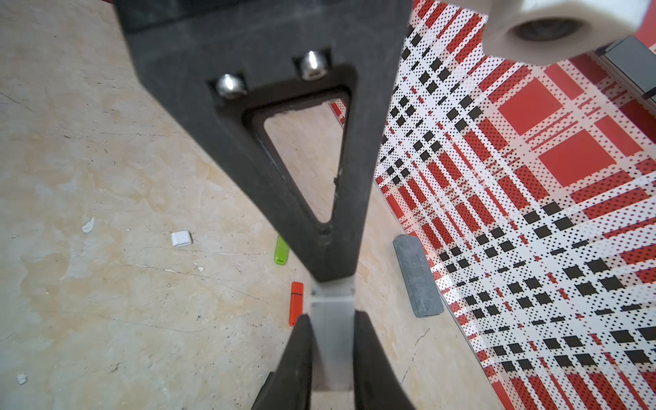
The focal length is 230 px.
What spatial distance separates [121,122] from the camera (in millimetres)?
324

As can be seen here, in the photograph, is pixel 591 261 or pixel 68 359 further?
pixel 591 261

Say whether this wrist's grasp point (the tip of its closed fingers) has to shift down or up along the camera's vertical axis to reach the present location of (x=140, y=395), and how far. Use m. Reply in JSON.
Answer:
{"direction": "down", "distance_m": 0.115}

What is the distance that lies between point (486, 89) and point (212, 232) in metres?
0.572

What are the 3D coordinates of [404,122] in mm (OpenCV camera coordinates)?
(196, -195, 609)

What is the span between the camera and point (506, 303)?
0.506 meters

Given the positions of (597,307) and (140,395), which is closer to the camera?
(140,395)

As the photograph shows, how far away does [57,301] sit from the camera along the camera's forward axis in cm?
21.0

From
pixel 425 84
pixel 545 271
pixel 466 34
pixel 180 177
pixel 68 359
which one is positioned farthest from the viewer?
pixel 425 84

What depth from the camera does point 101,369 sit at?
205 mm

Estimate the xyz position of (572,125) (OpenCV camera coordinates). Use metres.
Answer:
(0.420, -0.123, 0.396)

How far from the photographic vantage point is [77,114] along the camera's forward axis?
11.67 inches

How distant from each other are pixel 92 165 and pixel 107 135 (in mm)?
50

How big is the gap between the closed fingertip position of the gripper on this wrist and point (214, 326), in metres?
0.235

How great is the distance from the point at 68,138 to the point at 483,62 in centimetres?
68.8

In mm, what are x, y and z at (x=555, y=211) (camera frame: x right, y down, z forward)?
(421, 17, 428)

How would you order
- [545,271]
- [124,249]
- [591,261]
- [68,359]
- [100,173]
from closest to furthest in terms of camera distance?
[68,359], [124,249], [100,173], [591,261], [545,271]

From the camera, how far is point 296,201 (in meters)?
0.076

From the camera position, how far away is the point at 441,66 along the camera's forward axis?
20.63 inches

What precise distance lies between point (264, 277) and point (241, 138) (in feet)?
0.980

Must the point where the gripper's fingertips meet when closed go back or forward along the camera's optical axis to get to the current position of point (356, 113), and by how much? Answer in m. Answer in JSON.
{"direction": "back", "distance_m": 0.033}

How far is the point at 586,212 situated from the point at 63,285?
0.727 meters

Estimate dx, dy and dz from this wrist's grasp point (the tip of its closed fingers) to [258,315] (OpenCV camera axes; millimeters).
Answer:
(-94, 88, 205)

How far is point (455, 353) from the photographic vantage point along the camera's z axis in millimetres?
478

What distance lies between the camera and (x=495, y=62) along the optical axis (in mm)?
456

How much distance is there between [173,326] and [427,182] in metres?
0.568

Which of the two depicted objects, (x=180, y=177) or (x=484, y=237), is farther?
(x=484, y=237)
